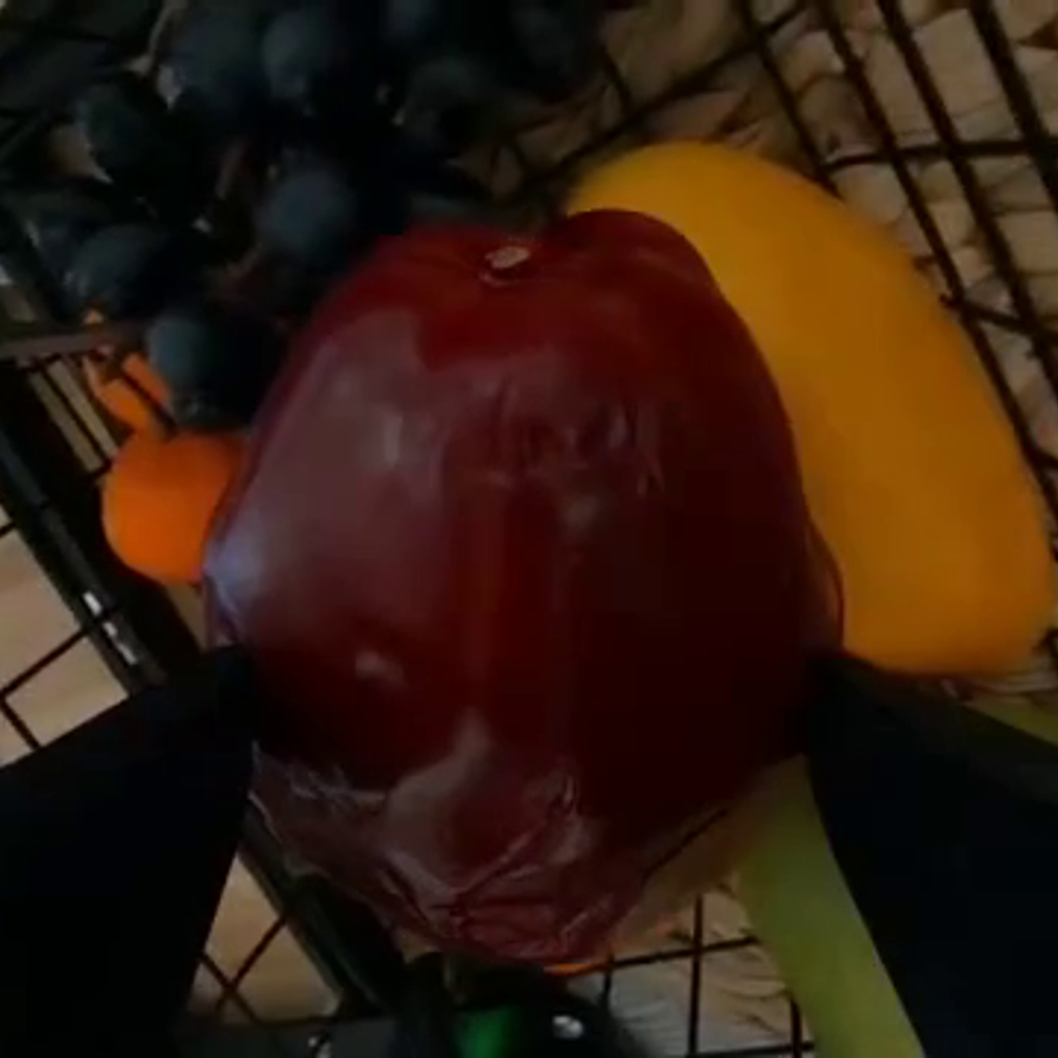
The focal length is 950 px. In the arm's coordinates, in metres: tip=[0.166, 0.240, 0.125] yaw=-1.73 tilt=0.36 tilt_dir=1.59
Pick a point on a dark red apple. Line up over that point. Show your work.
Dark red apple: pixel (509, 559)
Going straight down, the gripper lands at: (543, 703)
Offset right in the image ≈ 0.000 m
Offset up in the image ≈ 0.024 m
Image right, in the arm's axes = (cos(yaw), sin(yaw)) = (cos(-1.73), sin(-1.73)) = (-0.159, -0.987)
Image up, in the arm's axes = (-sin(yaw), cos(yaw)) = (0.987, -0.159)
Move = offset right × image right + offset up × image up = 0.000 × (-0.159, -0.987) + 0.024 × (0.987, -0.159) = (0.024, -0.004) m
Target = tip + move = (0.166, 0.240) + (0.024, -0.004) = (0.190, 0.236) m
Length of the move = √(0.024² + (-0.004)²) = 0.024 m
Lined up before the move (within 0.02 m)? 0.024 ≥ 0.02, so no
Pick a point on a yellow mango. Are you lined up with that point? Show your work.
Yellow mango: pixel (891, 383)
Going straight down, the gripper lands at: (543, 703)
Offset right in the image ≈ 0.036 m
Offset up in the image ≈ 0.024 m
Image right, in the arm's axes = (cos(yaw), sin(yaw)) = (cos(-1.73), sin(-1.73)) = (-0.159, -0.987)
Image up, in the arm's axes = (-sin(yaw), cos(yaw)) = (0.987, -0.159)
Move = offset right × image right + offset up × image up = 0.036 × (-0.159, -0.987) + 0.024 × (0.987, -0.159) = (0.018, -0.039) m
Target = tip + move = (0.166, 0.240) + (0.018, -0.039) = (0.184, 0.201) m
Length of the move = √(0.018² + (-0.039)²) = 0.043 m
Lined up (within 0.02 m)? 0.043 ≥ 0.02, so no
